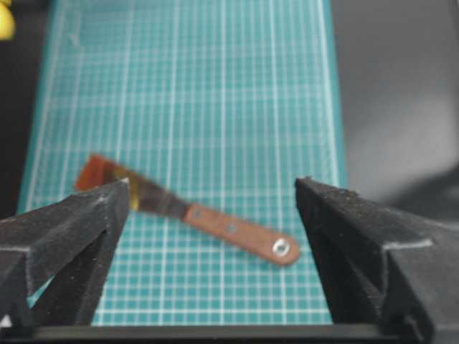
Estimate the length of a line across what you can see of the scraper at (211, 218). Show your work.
True size ≈ 21.7 cm
Endpoints: (81, 170), (300, 251)
Size in the image = sqrt((300 - 81)^2 + (251 - 170)^2) = 233 px
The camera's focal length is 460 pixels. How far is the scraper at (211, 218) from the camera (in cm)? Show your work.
Depth = focal length * true size / size in the image = 460 * 21.7 / 233 = 42.8 cm
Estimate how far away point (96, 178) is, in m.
0.429
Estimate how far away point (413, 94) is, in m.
0.438
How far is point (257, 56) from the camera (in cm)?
47.0
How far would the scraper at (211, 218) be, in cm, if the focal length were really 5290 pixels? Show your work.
Depth = focal length * true size / size in the image = 5290 * 21.7 / 233 = 492.7 cm
